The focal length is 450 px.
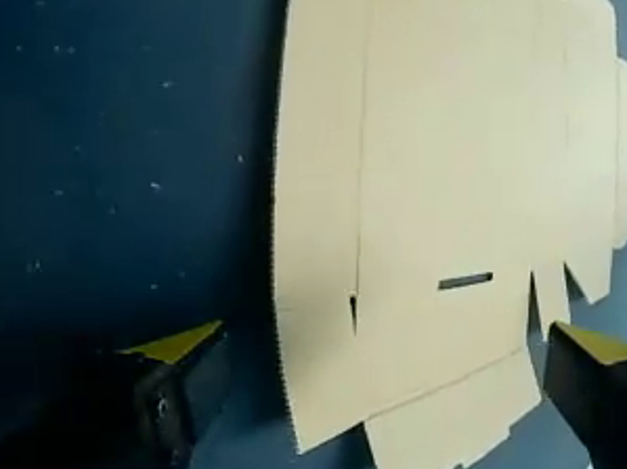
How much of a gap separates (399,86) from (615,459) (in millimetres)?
149

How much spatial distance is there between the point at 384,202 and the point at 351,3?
77 mm

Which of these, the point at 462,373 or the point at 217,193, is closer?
the point at 217,193

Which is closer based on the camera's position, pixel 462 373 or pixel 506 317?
pixel 462 373

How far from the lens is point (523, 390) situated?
0.226m

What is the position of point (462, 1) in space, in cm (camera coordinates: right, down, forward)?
(7.1, -11.5, 18.7)

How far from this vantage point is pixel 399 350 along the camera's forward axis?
174mm

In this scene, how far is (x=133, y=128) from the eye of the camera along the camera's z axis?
0.363 ft

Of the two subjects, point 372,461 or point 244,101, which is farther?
point 372,461

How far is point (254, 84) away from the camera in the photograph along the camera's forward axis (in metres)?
0.131

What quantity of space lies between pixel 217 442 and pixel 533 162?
0.722 ft

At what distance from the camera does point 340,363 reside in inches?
6.08

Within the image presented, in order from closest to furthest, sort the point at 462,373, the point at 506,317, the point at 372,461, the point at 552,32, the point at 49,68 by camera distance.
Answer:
1. the point at 49,68
2. the point at 372,461
3. the point at 462,373
4. the point at 506,317
5. the point at 552,32

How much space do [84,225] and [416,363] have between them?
5.51 inches

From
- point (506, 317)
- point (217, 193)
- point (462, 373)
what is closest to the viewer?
point (217, 193)

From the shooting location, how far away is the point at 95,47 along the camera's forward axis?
10.1 cm

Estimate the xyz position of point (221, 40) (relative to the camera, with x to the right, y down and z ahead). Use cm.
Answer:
(-3.0, -5.7, 12.2)

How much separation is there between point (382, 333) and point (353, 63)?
0.339ft

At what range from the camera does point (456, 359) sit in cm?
19.8

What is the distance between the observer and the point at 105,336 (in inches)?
4.32

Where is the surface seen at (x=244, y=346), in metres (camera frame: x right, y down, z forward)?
(-0.022, 0.035, 0.135)

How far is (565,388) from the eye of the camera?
0.086 m

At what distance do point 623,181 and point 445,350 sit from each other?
300 mm
